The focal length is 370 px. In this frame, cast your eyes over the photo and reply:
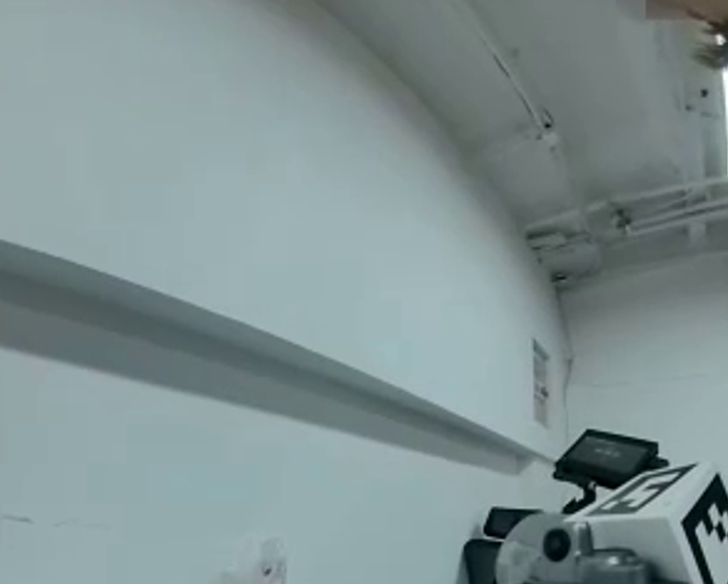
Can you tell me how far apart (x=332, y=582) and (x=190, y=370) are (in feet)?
2.737

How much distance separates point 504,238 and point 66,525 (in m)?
2.680

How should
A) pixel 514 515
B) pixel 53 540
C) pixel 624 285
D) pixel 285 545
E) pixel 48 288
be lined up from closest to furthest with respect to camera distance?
pixel 53 540, pixel 48 288, pixel 285 545, pixel 514 515, pixel 624 285

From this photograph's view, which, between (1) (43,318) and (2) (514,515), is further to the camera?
(2) (514,515)

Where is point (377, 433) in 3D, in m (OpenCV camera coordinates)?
(0.061, 0.495, 1.289)

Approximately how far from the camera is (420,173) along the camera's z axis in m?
1.810

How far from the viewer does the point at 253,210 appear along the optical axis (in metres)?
0.982

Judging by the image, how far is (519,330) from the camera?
2348mm

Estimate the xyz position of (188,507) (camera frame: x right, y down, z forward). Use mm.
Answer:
(-416, 500, 725)

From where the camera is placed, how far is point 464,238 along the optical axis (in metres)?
2.007

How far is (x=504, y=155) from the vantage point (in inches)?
96.55

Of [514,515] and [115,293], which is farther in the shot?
[514,515]

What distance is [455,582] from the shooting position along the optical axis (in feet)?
4.783

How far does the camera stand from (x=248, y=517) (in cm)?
83.3

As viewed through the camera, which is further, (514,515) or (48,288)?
(514,515)

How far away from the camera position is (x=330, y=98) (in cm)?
143.7

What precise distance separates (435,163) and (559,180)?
1.119 m

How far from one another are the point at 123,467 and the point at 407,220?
4.381 ft

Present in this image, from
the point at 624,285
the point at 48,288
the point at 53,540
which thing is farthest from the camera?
the point at 624,285

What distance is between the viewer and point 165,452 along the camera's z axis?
0.728m

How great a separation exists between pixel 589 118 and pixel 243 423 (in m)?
2.475

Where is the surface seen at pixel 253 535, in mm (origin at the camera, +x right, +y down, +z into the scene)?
(-286, 642, 827)

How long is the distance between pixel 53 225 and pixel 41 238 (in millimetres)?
36
